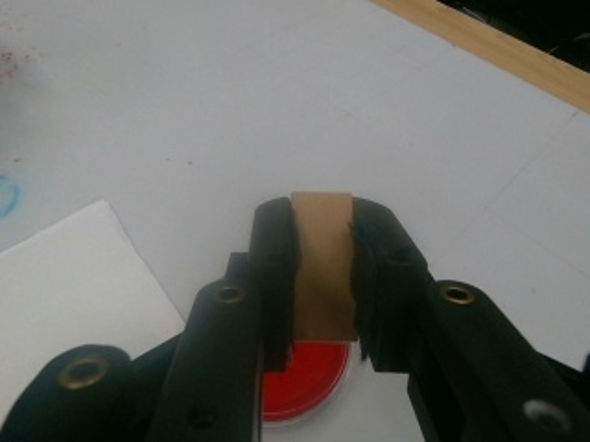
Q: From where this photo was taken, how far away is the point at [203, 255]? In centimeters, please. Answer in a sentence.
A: I'd say 22.9 centimetres.
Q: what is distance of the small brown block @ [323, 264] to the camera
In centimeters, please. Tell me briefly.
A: 9.7 centimetres or so.
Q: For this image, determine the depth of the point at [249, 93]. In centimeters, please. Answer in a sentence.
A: It's about 31.6 centimetres away.
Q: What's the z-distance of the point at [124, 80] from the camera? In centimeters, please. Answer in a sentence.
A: It's roughly 31.5 centimetres from the lens.
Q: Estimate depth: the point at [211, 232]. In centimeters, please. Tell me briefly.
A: Somewhere near 23.8 centimetres.
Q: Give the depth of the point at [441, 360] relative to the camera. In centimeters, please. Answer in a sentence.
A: That's 6.3 centimetres.
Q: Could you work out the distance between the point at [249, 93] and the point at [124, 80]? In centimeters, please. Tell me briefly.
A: Looks like 10.1 centimetres.
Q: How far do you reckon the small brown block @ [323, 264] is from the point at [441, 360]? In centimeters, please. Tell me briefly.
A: Around 3.9 centimetres, point to point.
